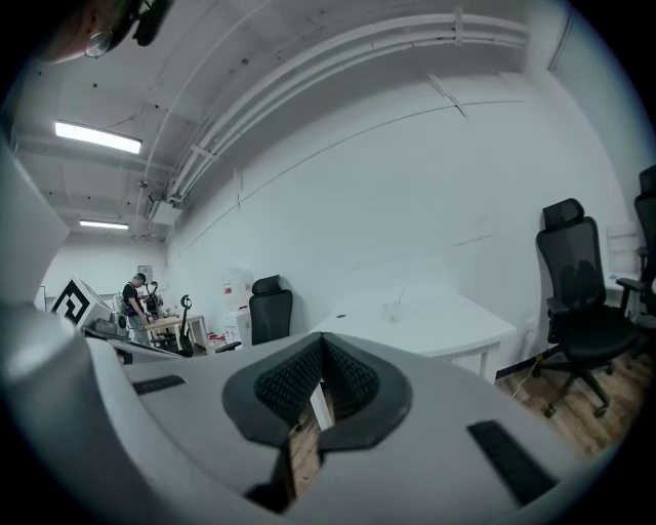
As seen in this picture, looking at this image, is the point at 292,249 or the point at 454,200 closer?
the point at 454,200

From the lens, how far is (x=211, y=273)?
6.864 feet

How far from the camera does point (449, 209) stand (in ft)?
2.785

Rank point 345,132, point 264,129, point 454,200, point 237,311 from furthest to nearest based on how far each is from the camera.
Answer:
point 264,129, point 237,311, point 345,132, point 454,200

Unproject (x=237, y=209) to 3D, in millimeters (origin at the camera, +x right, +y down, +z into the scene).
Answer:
(-1166, -640, 1795)

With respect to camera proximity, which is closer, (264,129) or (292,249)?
(292,249)

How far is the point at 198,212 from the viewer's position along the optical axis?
2433mm

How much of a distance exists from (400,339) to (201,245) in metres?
3.108

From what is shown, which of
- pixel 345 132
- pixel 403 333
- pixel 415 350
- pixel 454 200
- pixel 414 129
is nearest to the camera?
pixel 415 350

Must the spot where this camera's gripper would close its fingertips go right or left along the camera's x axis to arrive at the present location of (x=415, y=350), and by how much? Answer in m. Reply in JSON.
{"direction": "right", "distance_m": 0.307}

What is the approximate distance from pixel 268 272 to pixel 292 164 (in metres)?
1.128

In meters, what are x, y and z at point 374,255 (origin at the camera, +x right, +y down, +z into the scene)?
(0.337, -0.023, 1.073)

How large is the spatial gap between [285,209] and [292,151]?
66.0 centimetres

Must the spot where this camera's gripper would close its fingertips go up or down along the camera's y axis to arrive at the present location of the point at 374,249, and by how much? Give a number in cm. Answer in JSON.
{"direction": "up", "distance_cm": 12.0}

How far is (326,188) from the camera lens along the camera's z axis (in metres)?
1.244

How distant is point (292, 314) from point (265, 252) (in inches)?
26.59

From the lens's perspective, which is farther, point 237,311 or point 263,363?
point 237,311

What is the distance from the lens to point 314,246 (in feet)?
4.213

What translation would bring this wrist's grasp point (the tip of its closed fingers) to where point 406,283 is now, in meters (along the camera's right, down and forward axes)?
(0.543, 0.113, 0.868)

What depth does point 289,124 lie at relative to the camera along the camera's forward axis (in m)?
1.464

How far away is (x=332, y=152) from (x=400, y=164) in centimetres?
60.3

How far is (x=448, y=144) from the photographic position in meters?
0.813

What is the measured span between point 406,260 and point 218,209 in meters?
2.548

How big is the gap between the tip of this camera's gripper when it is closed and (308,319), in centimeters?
130.0

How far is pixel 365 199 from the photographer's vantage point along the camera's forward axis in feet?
3.611

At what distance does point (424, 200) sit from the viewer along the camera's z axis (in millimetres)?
920

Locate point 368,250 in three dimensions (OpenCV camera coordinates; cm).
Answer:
(29.7, -6.0, 109.3)
